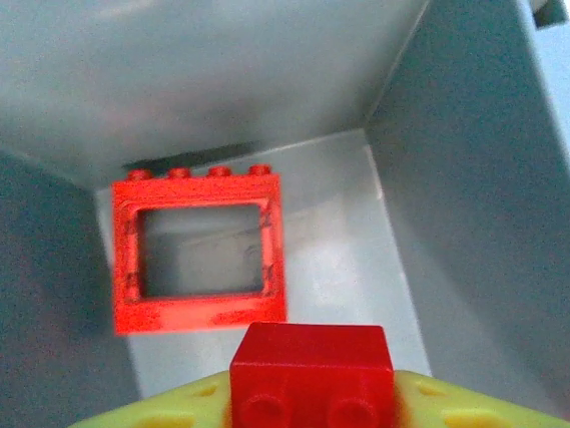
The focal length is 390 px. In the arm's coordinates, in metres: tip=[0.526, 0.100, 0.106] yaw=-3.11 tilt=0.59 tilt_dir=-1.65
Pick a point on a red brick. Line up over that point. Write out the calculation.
Red brick: at (311, 385)
Spot straight below the gripper: (315, 390)
Error right in the image ≈ -0.003 m
Error up in the image ≈ 0.005 m
Image right, in the arm's axes = (cos(yaw), sin(yaw)) = (cos(-3.11), sin(-3.11)) = (-1.000, -0.032)
Image up, in the arm's axes = (-sin(yaw), cos(yaw)) = (0.032, -1.000)
Move = error right * image right + error up * image up = -0.003 * (-1.000, -0.032) + 0.005 * (0.032, -1.000) = (0.003, -0.005) m
New position = tip + move = (0.526, 0.100) + (0.003, -0.005) = (0.529, 0.095) m
Length of the move = sqrt(0.003^2 + (-0.005)^2) = 0.006 m
Lined up to begin with (within 0.02 m)? 0.006 < 0.02, so yes
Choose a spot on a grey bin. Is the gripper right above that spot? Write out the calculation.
Grey bin: at (469, 252)
Spot straight below the gripper: (315, 390)
Error right in the image ≈ 0.049 m
Error up in the image ≈ 0.035 m
Image right, in the arm's axes = (cos(yaw), sin(yaw)) = (cos(-3.11), sin(-3.11)) = (-1.000, -0.032)
Image up, in the arm's axes = (-sin(yaw), cos(yaw)) = (0.032, -1.000)
Move = error right * image right + error up * image up = 0.049 * (-1.000, -0.032) + 0.035 * (0.032, -1.000) = (-0.048, -0.037) m
New position = tip + move = (0.526, 0.100) + (-0.048, -0.037) = (0.478, 0.063) m
Length of the move = sqrt((-0.048)^2 + (-0.037)^2) = 0.061 m
Lined up (within 0.02 m)? 0.061 >= 0.02, so no
